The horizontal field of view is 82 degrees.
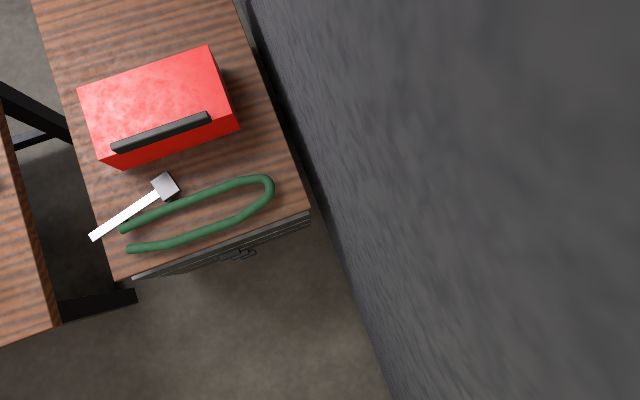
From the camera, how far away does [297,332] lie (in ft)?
7.449

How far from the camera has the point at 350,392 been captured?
7.302 ft

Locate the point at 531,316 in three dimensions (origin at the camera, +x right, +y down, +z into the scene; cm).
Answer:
(17.1, 9.4, 29.8)

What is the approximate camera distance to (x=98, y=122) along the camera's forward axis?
136.9cm

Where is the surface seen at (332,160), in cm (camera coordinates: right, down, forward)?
(3.6, -11.2, 104.5)

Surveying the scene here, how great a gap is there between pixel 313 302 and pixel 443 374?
1.677m

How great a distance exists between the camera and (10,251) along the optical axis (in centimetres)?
148.8

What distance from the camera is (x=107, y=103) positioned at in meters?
1.381

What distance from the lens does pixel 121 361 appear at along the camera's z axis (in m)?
2.224

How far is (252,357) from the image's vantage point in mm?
2243

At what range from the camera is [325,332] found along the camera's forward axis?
2274 millimetres

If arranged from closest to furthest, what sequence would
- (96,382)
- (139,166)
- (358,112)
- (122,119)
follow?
1. (358,112)
2. (122,119)
3. (139,166)
4. (96,382)

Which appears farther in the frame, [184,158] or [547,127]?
[184,158]

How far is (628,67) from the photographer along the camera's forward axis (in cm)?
15.1

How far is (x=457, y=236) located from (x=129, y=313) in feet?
7.842

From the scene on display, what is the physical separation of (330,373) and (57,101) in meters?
2.505

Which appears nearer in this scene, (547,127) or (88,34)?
(547,127)

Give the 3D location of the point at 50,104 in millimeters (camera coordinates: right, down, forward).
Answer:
(-1795, -636, 2452)

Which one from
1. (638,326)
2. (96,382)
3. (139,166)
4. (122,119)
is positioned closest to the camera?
(638,326)

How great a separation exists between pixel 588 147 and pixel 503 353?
273mm

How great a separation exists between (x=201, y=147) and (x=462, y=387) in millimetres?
1314

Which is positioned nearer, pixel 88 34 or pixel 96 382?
pixel 88 34

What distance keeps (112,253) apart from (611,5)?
1.658 meters
